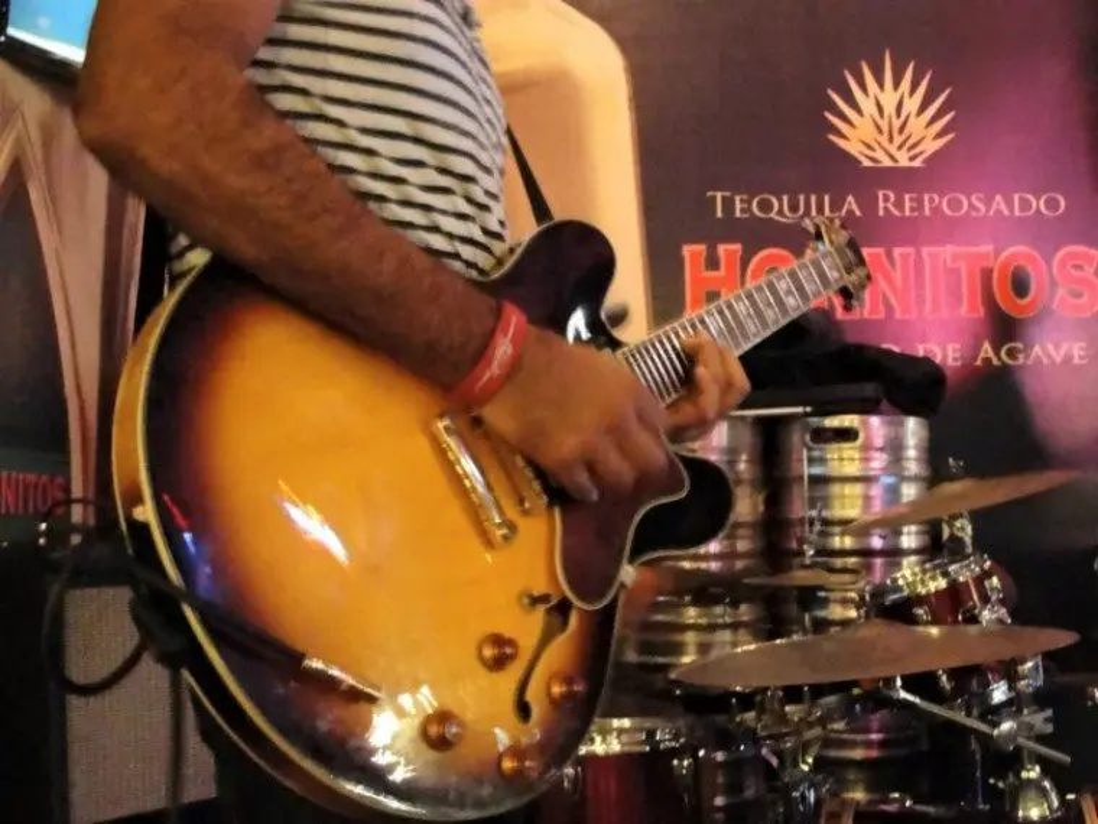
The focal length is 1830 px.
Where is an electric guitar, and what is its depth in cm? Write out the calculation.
Location: (408, 528)
Edge pixels: (176, 609), (864, 285)
Size in the image = √((864 - 176)² + (609 - 285)²) = 760 px
Actual size ≈ 78.0 cm
Distance = focal length · actual size / size in the image = 1830 · 78.0 / 760 = 187.8 cm
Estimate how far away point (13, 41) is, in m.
2.41
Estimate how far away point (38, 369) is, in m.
2.46
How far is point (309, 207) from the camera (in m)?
1.85
